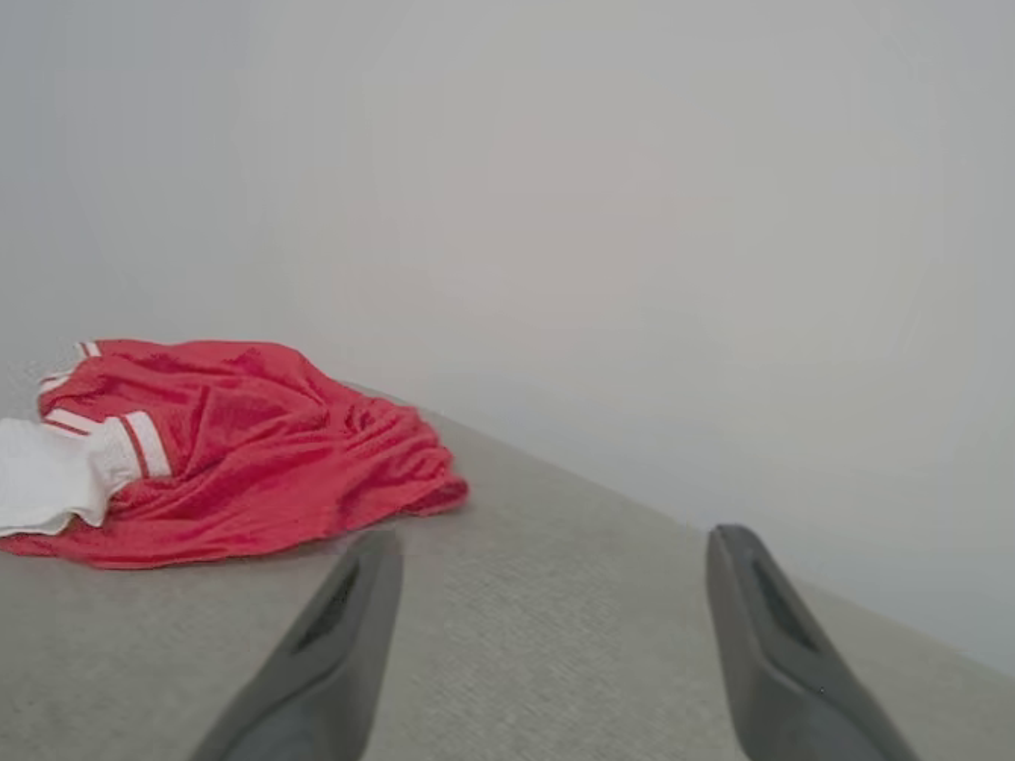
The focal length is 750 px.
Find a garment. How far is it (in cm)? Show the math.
Location: (247, 461)
Edge pixels: (37, 454), (449, 454)
Span in the image = 449 - 37 = 412 px
Actual span ≈ 21.8 cm
Depth = focal length · actual span / span in the image = 750 · 21.8 / 412 = 39.7 cm
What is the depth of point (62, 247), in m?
0.872
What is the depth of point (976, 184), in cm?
41.1
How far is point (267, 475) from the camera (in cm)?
39.8
